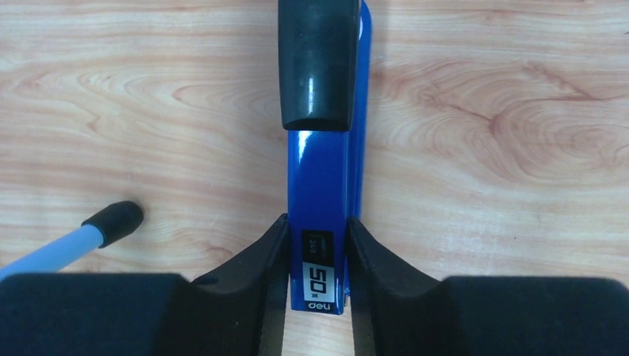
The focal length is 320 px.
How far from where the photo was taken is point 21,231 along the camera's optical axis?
0.666ft

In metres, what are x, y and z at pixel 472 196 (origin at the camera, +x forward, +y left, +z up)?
(0.156, -0.074, -0.007)

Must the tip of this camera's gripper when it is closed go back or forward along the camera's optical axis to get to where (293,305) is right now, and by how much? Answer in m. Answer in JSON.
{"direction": "back", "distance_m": 0.025}

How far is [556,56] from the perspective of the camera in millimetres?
145

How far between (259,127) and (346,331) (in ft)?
0.389

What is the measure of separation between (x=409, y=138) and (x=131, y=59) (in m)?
0.160

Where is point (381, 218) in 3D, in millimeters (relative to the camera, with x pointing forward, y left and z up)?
(164, -31, -19)

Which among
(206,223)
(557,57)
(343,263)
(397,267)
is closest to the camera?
(397,267)

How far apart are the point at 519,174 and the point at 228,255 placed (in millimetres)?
156

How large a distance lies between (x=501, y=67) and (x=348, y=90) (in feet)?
0.291

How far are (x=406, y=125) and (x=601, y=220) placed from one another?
0.100 m

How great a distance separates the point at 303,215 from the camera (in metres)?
0.119

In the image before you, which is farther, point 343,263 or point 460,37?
point 460,37

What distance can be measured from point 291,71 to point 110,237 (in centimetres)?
13.5

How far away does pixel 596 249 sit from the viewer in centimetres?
14.8

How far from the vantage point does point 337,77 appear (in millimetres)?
107

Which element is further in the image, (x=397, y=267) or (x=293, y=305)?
(x=293, y=305)

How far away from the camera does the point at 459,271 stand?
0.159m

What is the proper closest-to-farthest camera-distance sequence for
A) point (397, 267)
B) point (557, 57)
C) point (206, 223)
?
point (397, 267), point (557, 57), point (206, 223)

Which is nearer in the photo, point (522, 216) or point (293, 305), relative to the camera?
point (293, 305)

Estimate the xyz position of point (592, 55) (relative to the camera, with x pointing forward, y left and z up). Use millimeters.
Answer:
(142, -122, 56)

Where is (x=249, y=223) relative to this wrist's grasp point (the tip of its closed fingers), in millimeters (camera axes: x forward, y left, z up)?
(27, 38, -5)

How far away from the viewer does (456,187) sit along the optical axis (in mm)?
156

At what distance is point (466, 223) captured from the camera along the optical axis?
157 mm

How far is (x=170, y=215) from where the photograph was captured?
0.184 metres

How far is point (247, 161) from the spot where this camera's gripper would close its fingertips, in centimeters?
5.4

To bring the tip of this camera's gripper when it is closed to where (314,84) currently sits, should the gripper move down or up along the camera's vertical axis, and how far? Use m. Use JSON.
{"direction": "up", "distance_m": 0.051}
